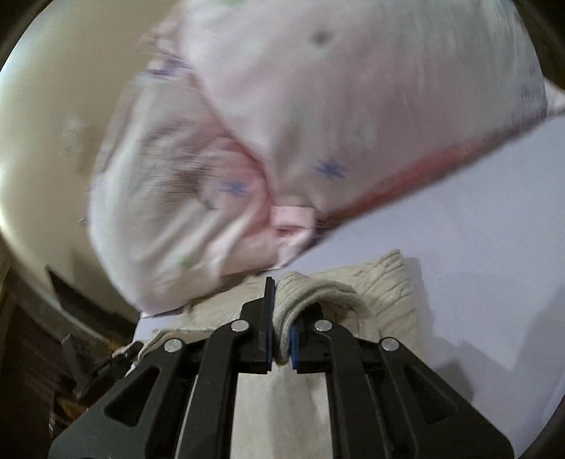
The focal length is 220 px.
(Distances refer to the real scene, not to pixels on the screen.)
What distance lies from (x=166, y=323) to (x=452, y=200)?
0.527 m

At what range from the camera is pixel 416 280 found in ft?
0.453

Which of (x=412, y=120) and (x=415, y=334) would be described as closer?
(x=415, y=334)

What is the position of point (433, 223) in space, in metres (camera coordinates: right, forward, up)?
(0.131, 0.153, 0.008)

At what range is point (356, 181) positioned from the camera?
188mm

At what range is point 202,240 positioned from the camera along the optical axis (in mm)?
264

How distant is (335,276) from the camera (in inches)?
6.97

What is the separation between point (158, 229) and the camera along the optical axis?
26.5 centimetres

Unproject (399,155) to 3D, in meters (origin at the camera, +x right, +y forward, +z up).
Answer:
(0.105, 0.161, 0.067)

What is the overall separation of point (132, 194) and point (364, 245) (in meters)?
0.289

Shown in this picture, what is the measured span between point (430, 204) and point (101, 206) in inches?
17.66

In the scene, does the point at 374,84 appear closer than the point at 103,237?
Yes

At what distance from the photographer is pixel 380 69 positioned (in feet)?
0.363

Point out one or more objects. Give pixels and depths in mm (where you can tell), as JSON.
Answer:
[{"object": "beige wall", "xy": [43, 124]}, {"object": "sweater", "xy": [384, 282], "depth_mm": 148}, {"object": "bed sheet", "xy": [476, 247]}]

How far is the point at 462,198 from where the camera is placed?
0.459ft

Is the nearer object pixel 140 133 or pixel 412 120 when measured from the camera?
pixel 412 120

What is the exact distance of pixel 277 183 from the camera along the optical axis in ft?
0.713

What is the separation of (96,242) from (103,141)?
22.4 centimetres
